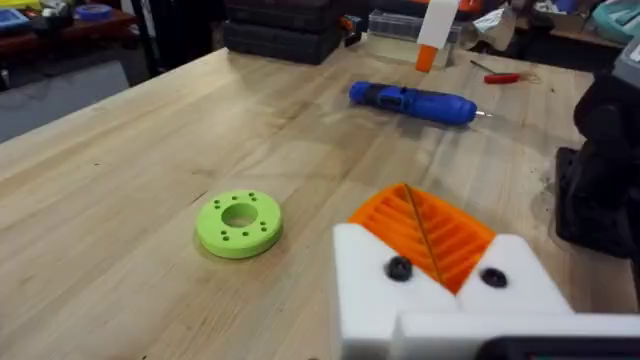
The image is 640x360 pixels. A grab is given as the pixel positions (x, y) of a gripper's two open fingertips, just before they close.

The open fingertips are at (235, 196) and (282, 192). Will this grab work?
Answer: No

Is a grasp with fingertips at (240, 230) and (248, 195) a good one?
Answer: Yes

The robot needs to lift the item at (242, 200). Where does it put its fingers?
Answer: [[229, 271], [241, 225]]

